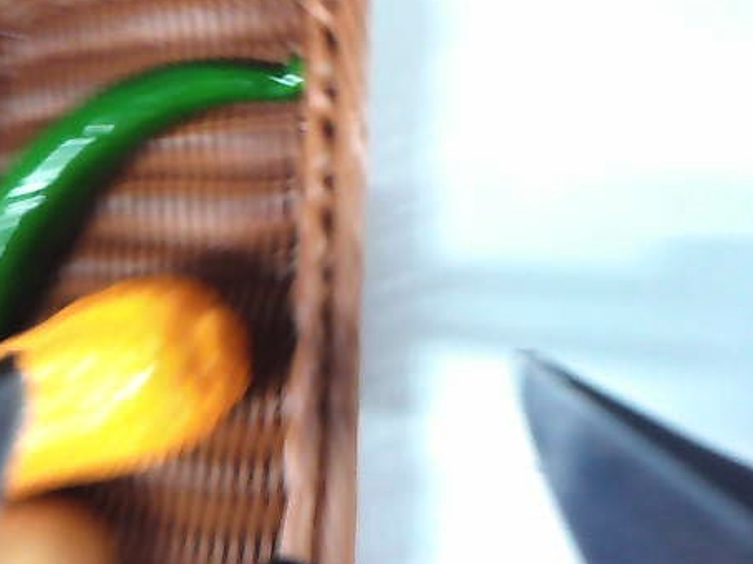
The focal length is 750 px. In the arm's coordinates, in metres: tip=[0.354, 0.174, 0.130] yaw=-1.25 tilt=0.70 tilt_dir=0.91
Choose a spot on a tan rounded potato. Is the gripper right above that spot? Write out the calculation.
Tan rounded potato: at (40, 563)
Going straight down, the gripper lands at: (431, 392)
Error right in the image ~ 0.013 m, after correcting for the viewing angle (in raw pixels, the point is left of the landing spot)
Error up in the image ~ -0.009 m
Image right, in the arm's axes = (cos(yaw), sin(yaw)) = (cos(-1.25), sin(-1.25)) = (0.315, -0.949)
Image up, in the arm's axes = (-sin(yaw), cos(yaw)) = (0.949, 0.315)
Move = error right * image right + error up * image up = 0.013 * (0.315, -0.949) + (-0.009) * (0.949, 0.315) = (-0.004, -0.015) m
New position = tip + move = (0.354, 0.174) + (-0.004, -0.015) = (0.350, 0.159) m
Length of the move = sqrt((-0.004)**2 + (-0.015)**2) = 0.016 m
Lined up (within 0.02 m)? 0.016 < 0.02, so yes
